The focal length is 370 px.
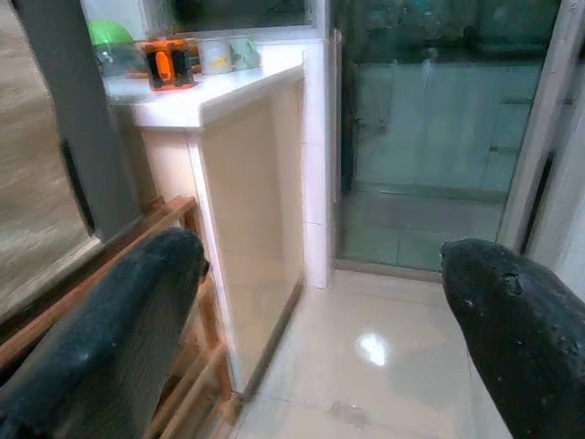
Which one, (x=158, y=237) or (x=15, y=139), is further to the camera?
(x=15, y=139)

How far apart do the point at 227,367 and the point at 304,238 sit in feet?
1.44

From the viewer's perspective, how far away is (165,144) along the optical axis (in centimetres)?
57.5

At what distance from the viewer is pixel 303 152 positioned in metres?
0.99

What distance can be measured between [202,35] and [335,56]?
0.37m

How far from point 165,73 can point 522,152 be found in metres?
0.88

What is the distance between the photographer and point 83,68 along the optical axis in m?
0.41

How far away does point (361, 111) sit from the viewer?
105.2 cm

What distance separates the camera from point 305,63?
35.90 inches

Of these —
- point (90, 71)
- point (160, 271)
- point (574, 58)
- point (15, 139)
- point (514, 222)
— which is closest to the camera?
point (160, 271)

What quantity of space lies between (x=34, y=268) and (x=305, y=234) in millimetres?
780

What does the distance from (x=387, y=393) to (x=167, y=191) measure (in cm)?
70.3

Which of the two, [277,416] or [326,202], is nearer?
[277,416]

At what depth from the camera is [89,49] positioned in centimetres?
41.8

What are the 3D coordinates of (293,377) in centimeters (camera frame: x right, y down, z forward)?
(0.1, 42.0, 95.3)

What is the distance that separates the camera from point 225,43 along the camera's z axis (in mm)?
836

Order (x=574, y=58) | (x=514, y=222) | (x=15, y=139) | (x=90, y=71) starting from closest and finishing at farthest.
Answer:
1. (x=15, y=139)
2. (x=90, y=71)
3. (x=574, y=58)
4. (x=514, y=222)

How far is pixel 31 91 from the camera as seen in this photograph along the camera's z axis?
352mm

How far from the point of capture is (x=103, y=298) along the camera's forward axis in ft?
0.21

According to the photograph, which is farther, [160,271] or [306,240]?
[306,240]

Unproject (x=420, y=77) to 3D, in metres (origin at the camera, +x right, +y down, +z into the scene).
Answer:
(0.337, -0.365, 0.969)

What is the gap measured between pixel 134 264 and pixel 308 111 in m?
0.93

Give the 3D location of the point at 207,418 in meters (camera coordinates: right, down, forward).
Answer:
(-0.178, 0.422, 0.761)
